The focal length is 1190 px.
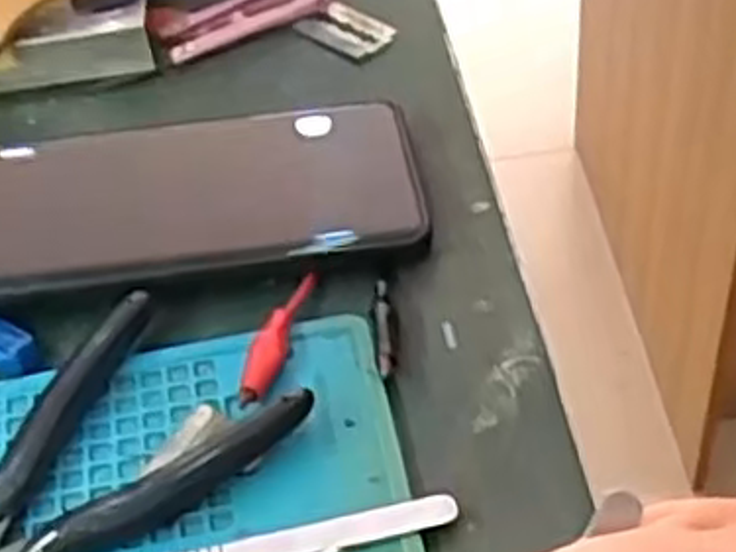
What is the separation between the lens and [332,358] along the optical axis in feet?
1.15

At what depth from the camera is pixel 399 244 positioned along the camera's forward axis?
0.37m

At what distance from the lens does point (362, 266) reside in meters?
0.37

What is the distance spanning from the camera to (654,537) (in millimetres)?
204

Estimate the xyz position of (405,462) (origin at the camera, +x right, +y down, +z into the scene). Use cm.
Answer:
(1.0, 5.1, 32.1)

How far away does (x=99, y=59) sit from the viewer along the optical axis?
462 millimetres

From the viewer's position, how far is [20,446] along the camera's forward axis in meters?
0.33

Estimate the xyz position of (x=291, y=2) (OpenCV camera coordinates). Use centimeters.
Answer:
(-3.0, -10.5, 48.3)

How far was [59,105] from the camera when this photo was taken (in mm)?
466

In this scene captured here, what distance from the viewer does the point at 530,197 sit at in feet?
5.07

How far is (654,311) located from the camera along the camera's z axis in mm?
1275
